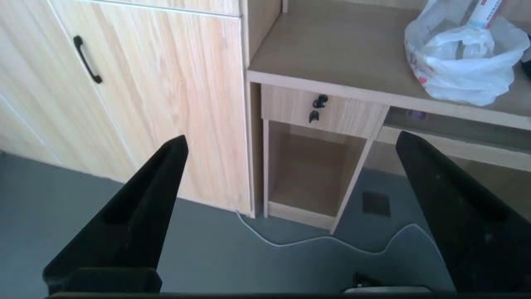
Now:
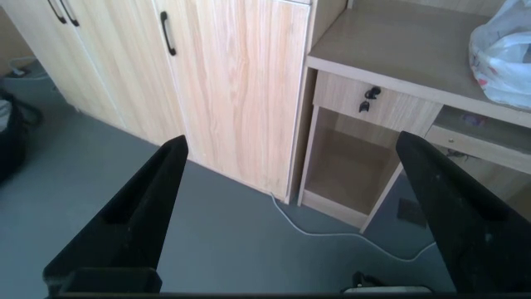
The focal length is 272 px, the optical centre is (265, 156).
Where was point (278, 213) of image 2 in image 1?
[246, 230]
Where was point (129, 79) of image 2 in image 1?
[53, 112]
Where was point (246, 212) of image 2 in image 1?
[212, 234]
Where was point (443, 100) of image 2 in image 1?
[389, 102]
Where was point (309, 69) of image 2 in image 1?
[252, 83]
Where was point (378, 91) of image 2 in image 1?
[326, 99]
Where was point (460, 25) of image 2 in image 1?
[394, 20]
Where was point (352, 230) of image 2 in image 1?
[322, 233]
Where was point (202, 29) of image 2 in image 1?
[126, 52]
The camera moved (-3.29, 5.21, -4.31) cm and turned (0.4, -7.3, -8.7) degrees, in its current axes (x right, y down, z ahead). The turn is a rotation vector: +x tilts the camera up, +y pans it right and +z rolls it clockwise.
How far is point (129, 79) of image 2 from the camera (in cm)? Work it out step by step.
Same point in image 1: (53, 112)
Lens distortion: small
Without the rotation = (53, 112) rotated by (-0.4, 7.3, 8.7) degrees = (112, 91)
Disparity in x = 112 - 129 = -17 px
Pixels from centre = 112 - 265 = -153 px
Depth = (focal length * move right - pixels from centre * move ahead) / disparity = (272 * (-3.29) - (-153) * (-4.31)) / (-17) = (-894.88 - 659.43) / (-17) = -1554.31 / (-17) = 91.4 cm
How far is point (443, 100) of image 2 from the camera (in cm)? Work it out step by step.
Same point in image 1: (389, 102)
Lens distortion: small
Without the rotation = (389, 102) rotated by (-0.4, 7.3, 8.7) degrees = (441, 124)
Disparity in y = 124 - 100 = 24 px
Pixels from centre = 124 - 156 = -32 px
Depth = (focal length * move down - pixels from centre * move ahead) / disparity = (272 * 5.21 - (-32) * (-4.31)) / 24 = (1417.12 - 137.92) / 24 = 1279.2 / 24 = 53.3 cm
